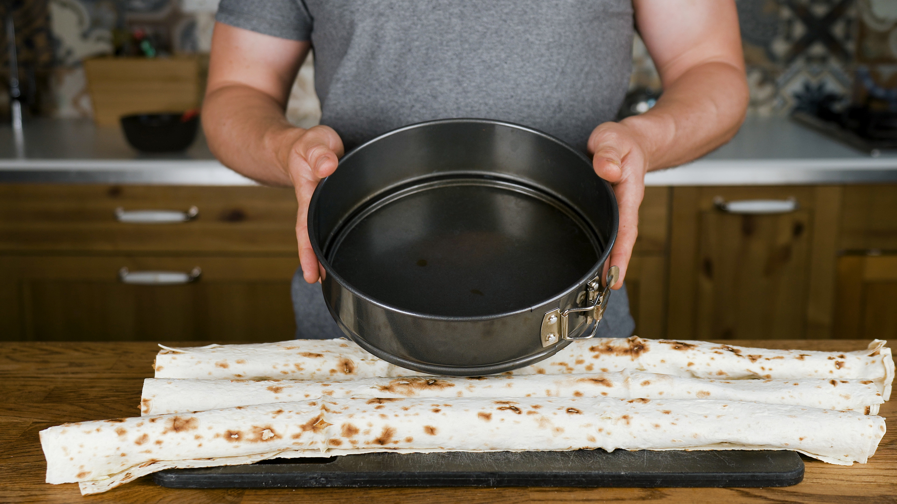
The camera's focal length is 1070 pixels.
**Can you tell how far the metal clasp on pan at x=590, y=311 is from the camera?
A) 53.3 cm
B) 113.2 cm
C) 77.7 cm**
C)

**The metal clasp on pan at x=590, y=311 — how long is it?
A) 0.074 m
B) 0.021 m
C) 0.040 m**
A)

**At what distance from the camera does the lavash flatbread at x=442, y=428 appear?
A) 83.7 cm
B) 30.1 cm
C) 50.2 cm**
A)

